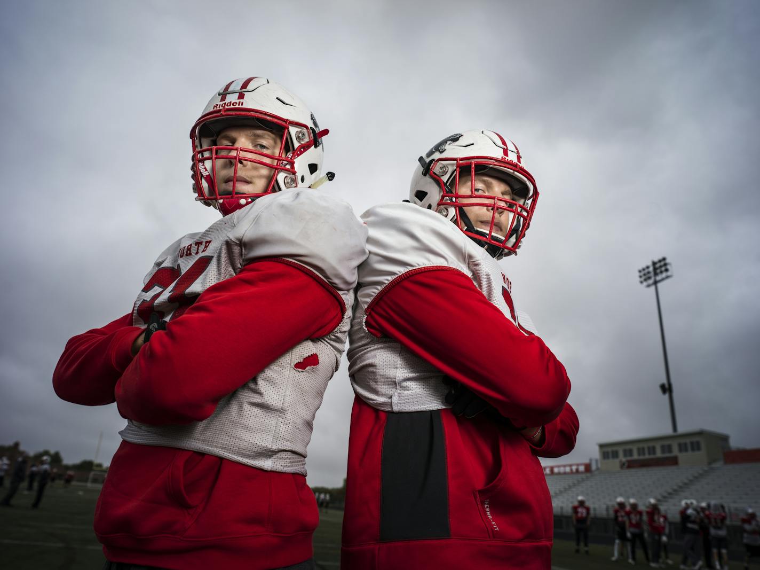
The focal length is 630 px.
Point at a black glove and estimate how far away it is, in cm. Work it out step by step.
Position in the image: (472, 403)
Opposite edges: (443, 382), (519, 430)
Size in pixels = sqrt((519 - 443)**2 + (430 - 382)**2) = 90 px
Actual size ~ 16.6 cm
Distance from the camera = focal length * actual size / size in pixels = 630 * 16.6 / 90 = 116.2 cm
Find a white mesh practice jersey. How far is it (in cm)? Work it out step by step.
Position in the image: (282, 383)
Opposite edges: (234, 460), (286, 191)
Size in pixels = sqrt((286 - 234)**2 + (460 - 191)**2) = 274 px
Actual size ~ 48.3 cm
Distance from the camera = focal length * actual size / size in pixels = 630 * 48.3 / 274 = 111.1 cm
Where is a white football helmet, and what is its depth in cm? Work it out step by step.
Position in the image: (260, 115)
Opposite edges: (191, 168), (313, 118)
Size in pixels = sqrt((313 - 191)**2 + (168 - 118)**2) = 132 px
Actual size ~ 33.3 cm
Distance from the camera = focal length * actual size / size in pixels = 630 * 33.3 / 132 = 158.9 cm
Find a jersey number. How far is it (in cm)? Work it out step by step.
Position in the image: (176, 290)
Opposite edges: (137, 315), (211, 256)
Size in pixels = sqrt((211 - 137)**2 + (315 - 256)**2) = 95 px
Actual size ~ 17.4 cm
Distance from the camera = focal length * actual size / size in pixels = 630 * 17.4 / 95 = 115.4 cm
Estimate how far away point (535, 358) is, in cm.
111.6
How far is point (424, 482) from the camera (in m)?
1.110
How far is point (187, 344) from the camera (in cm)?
92.9
